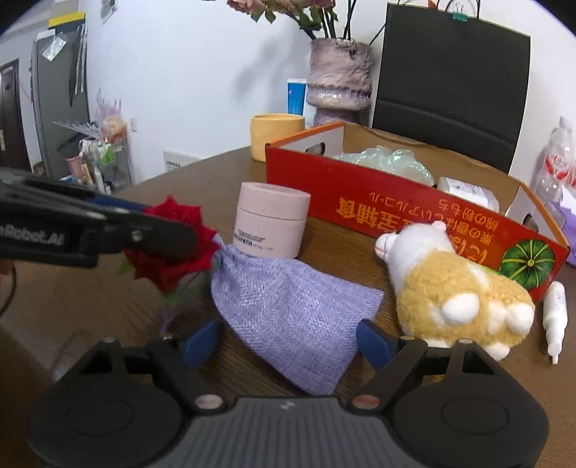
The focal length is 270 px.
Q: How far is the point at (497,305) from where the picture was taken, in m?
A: 0.122
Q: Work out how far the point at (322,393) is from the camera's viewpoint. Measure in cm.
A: 13.2
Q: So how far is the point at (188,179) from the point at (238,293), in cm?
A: 28.8
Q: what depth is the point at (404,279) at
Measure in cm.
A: 15.9
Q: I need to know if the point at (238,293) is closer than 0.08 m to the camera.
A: no
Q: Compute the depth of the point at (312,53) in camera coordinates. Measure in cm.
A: 40.8
